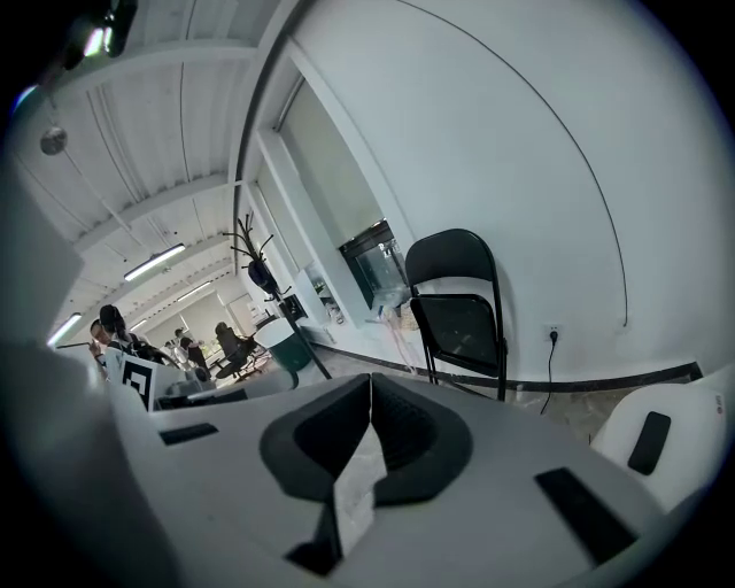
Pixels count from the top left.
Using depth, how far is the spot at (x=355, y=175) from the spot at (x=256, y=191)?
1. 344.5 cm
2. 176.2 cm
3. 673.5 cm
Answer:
2. 176.2 cm
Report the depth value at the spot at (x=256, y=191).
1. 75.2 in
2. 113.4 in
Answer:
1. 75.2 in
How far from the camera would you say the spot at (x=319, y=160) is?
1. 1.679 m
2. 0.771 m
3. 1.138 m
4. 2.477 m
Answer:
3. 1.138 m
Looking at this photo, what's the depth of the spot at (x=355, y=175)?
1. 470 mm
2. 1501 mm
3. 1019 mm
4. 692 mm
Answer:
3. 1019 mm
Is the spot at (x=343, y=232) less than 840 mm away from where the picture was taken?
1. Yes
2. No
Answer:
2. No
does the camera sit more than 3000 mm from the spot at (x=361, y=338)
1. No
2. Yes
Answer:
1. No
